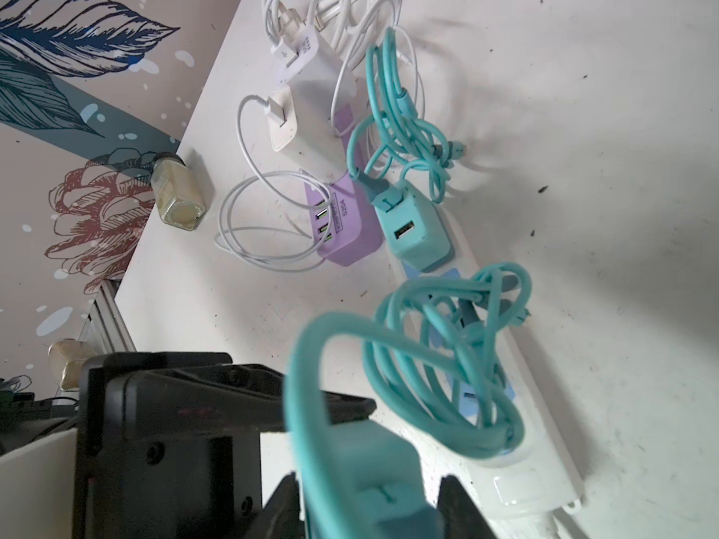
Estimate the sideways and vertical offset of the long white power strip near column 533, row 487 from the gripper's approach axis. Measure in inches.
3.4 right and 2.9 down
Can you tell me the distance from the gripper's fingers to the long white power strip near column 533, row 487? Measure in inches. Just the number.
5.0
